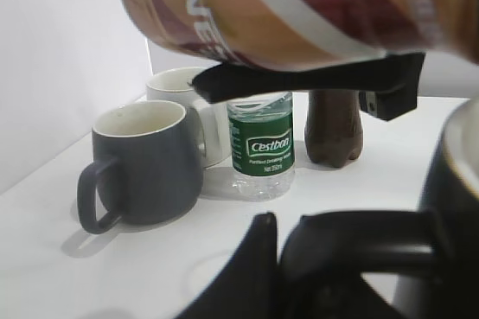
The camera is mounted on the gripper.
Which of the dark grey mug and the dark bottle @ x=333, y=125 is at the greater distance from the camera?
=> the dark bottle
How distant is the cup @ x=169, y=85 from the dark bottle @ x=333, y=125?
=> 17.5 centimeters
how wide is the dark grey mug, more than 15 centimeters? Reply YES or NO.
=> NO
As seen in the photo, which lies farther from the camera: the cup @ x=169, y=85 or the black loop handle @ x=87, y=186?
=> the cup
